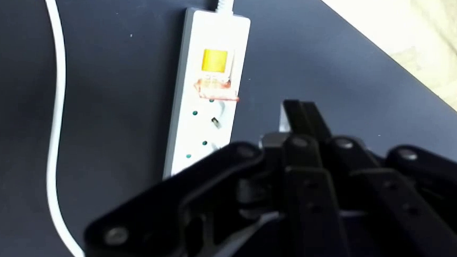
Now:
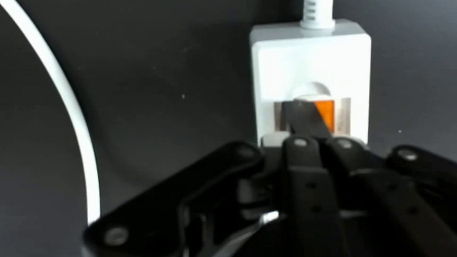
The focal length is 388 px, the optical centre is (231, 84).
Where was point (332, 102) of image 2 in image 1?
[226, 52]
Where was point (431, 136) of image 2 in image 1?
[268, 89]
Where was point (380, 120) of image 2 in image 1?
[244, 75]
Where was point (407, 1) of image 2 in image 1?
[264, 11]
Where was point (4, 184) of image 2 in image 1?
out of view
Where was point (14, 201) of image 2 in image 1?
out of view
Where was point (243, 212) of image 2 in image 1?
on the gripper
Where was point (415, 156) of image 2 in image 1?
on the gripper
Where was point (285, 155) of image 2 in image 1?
on the gripper
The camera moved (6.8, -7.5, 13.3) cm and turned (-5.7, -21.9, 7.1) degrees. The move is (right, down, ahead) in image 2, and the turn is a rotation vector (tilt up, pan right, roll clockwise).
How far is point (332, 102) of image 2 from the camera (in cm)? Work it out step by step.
In image 1: (226, 52)
Lens distortion: small
With the camera's turn undone = (226, 52) rotated by (5.7, 21.9, -7.1) degrees = (375, 0)
Disparity in y = 0 - 102 = -102 px
Pixels from centre = 0 - 84 = -84 px
Depth = (focal length * move down - pixels from centre * move ahead) / disparity = (388 * (-7.5) - (-84) * 13.3) / (-102) = (-2910 - (-1117.2)) / (-102) = -1792.8 / (-102) = 17.6 cm
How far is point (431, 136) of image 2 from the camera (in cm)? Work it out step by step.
In image 1: (268, 89)
Lens distortion: small
With the camera's turn undone = (268, 89) rotated by (5.7, 21.9, -7.1) degrees = (430, 33)
Disparity in y = 33 - 136 = -103 px
Pixels from centre = 33 - 84 = -51 px
Depth = (focal length * move down - pixels from centre * move ahead) / disparity = (388 * (-7.5) - (-51) * 13.3) / (-103) = (-2910 - (-678.3)) / (-103) = -2231.7 / (-103) = 21.7 cm
